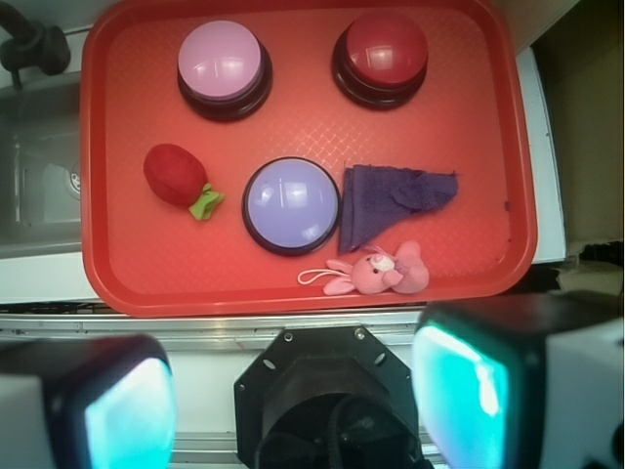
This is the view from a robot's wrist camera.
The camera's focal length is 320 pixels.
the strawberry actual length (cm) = 6.9
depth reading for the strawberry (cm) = 25.6
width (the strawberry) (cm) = 4.4
